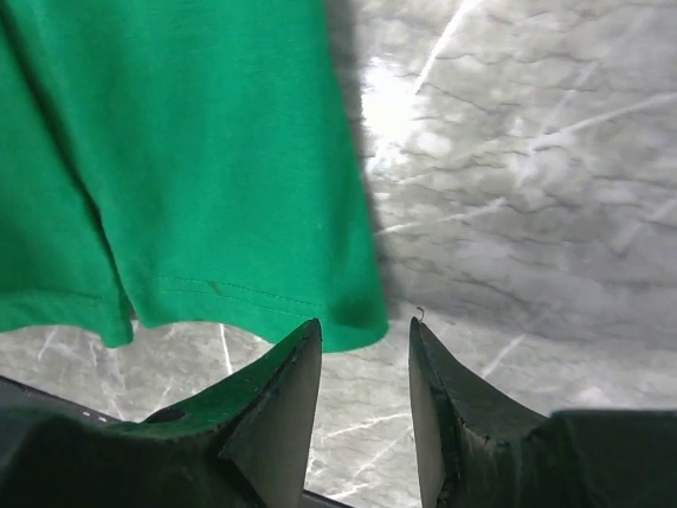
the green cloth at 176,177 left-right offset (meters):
left: 0.06
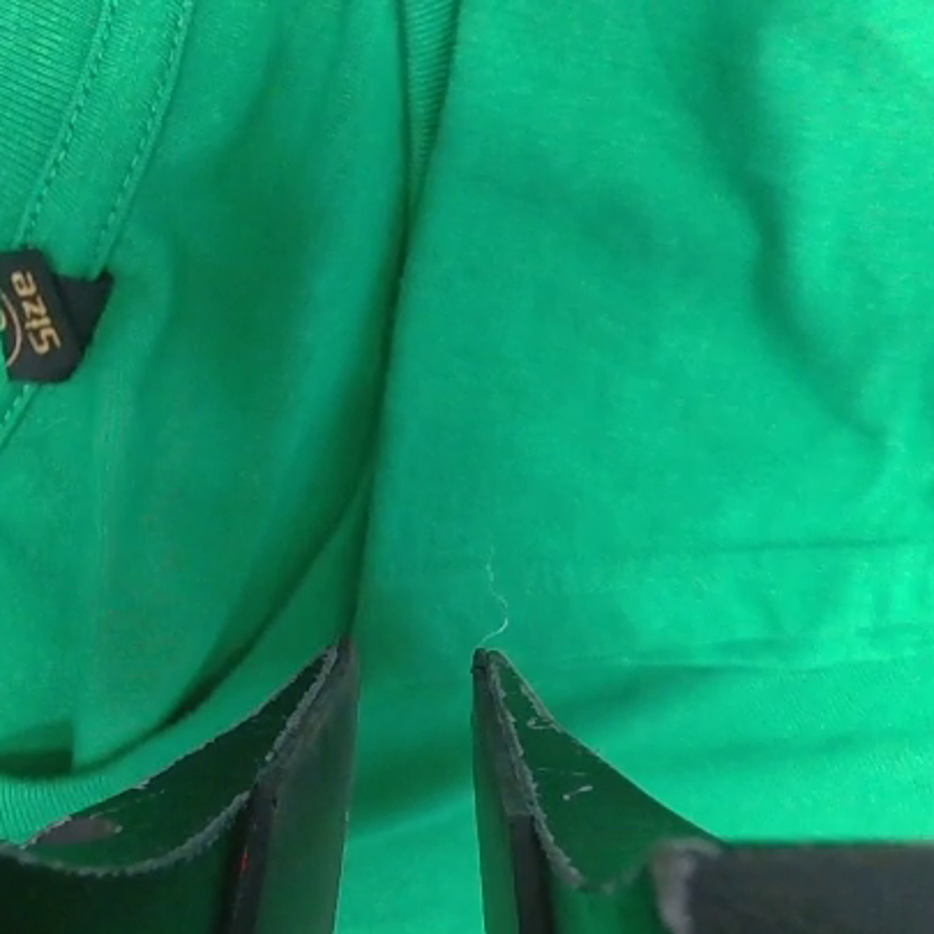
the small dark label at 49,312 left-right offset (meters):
left: 0.05
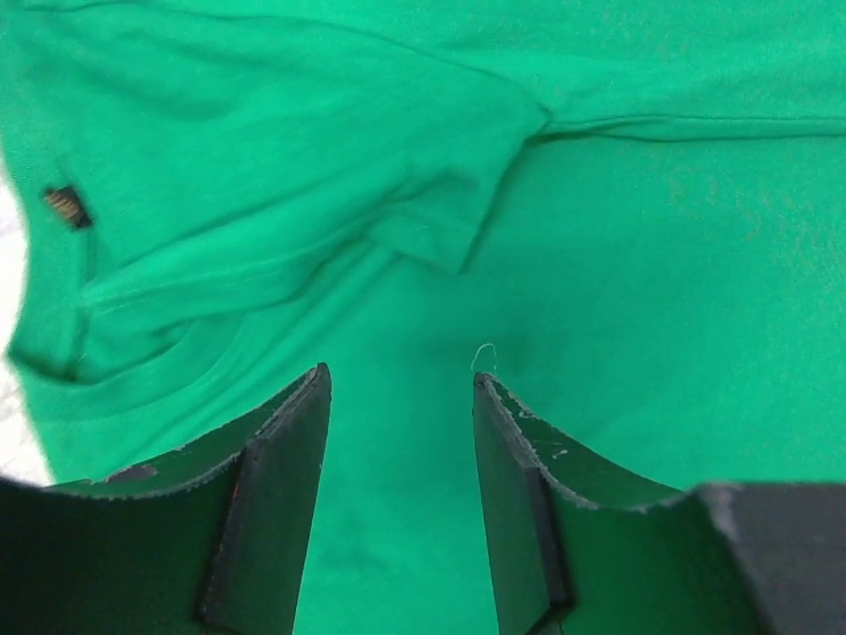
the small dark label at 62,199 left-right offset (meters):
left: 0.14
